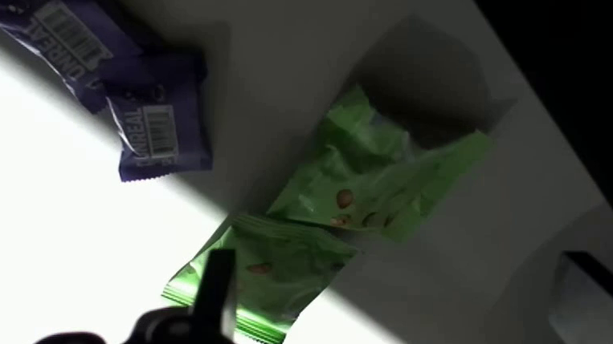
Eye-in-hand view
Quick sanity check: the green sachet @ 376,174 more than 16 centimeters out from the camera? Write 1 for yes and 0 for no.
1
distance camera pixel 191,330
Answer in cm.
approx. 11.2 centimeters
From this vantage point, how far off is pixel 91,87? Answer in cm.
approx. 26.7 centimeters
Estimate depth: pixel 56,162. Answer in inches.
approx. 11.7 inches
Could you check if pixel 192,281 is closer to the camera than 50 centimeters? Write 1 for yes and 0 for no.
1
